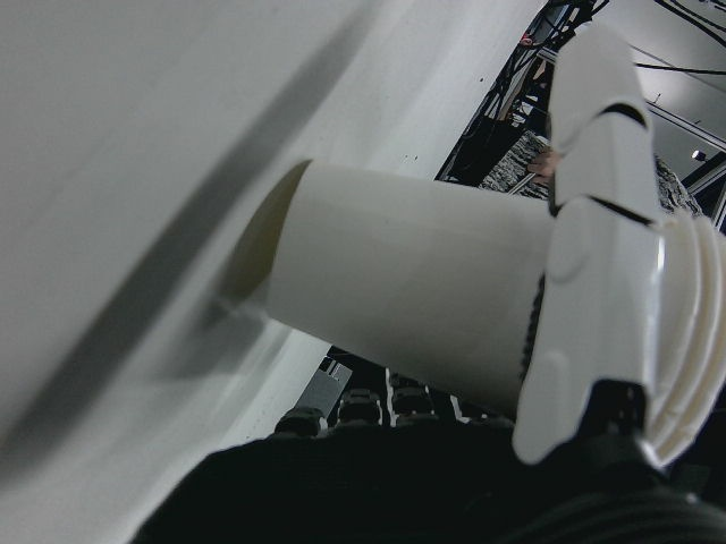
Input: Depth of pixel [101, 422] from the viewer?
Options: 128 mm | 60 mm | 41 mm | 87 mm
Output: 128 mm
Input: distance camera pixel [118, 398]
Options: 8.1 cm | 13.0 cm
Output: 13.0 cm
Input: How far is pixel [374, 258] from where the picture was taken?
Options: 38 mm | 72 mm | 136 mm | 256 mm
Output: 136 mm
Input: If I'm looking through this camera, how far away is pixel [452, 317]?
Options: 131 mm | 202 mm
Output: 131 mm
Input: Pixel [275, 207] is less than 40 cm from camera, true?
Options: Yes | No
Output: Yes
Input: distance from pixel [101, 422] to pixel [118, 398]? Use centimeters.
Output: 0.7 cm
